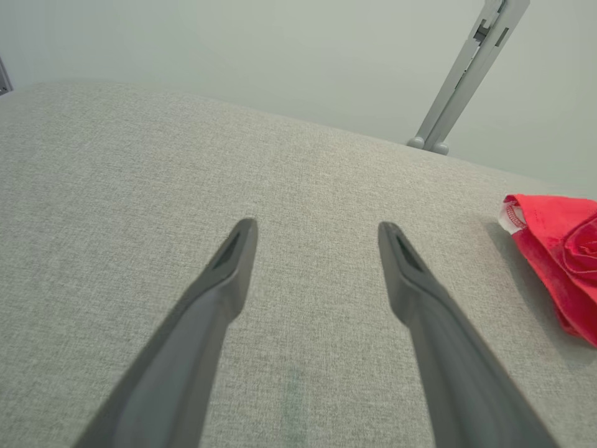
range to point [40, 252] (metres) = 0.19
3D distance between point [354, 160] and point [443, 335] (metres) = 0.28
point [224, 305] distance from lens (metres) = 0.08
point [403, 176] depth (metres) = 0.33
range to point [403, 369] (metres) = 0.18
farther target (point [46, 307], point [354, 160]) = point [354, 160]
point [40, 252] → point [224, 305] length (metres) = 0.18
